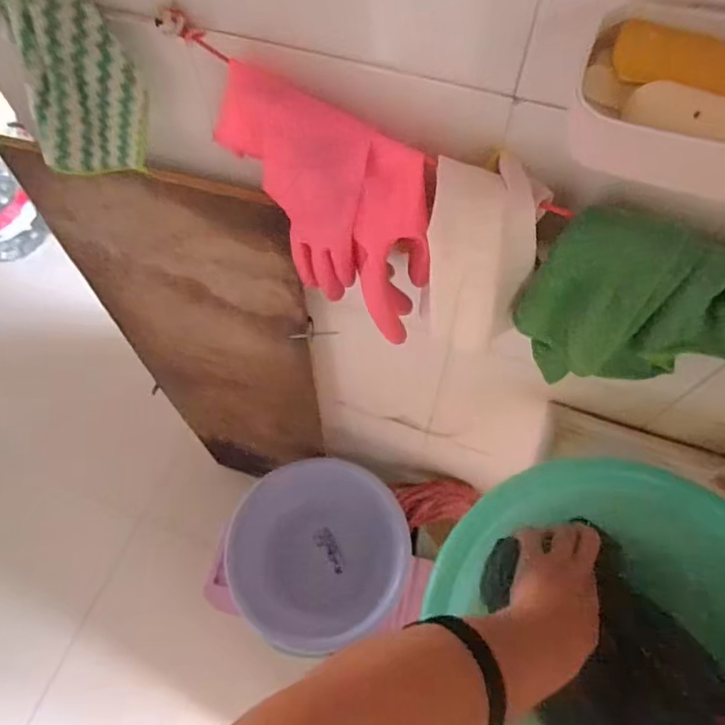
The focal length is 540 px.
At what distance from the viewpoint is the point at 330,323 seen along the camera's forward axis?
0.844m

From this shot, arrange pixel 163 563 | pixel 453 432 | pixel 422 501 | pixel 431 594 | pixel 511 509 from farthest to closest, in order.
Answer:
pixel 163 563, pixel 422 501, pixel 453 432, pixel 511 509, pixel 431 594

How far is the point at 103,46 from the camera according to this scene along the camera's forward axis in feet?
1.284

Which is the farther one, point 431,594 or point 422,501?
point 422,501

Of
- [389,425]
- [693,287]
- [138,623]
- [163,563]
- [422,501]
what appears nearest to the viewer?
[693,287]

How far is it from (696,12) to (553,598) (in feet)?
1.434

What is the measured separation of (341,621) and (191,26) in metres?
0.968

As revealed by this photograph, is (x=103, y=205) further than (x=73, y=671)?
No

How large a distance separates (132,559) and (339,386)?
1050 millimetres

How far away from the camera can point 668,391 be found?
643mm

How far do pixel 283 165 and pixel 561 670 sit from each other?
472 millimetres

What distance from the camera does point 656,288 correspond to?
366mm

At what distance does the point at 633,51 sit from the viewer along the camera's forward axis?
265 millimetres

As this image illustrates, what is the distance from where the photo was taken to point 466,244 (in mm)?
380

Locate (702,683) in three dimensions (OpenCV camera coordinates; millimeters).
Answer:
(313, 296, 502)

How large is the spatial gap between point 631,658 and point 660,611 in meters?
0.054

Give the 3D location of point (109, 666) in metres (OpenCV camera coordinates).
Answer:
(-0.636, 0.764, 1.367)

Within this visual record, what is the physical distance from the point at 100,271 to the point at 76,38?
1.212 ft

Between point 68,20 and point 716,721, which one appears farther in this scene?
point 716,721

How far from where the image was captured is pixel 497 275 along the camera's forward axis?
1.263 ft

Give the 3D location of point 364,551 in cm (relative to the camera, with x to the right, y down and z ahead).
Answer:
(0.4, 37.1, 106.5)

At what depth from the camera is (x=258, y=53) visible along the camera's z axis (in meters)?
0.362

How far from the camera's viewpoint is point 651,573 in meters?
0.544
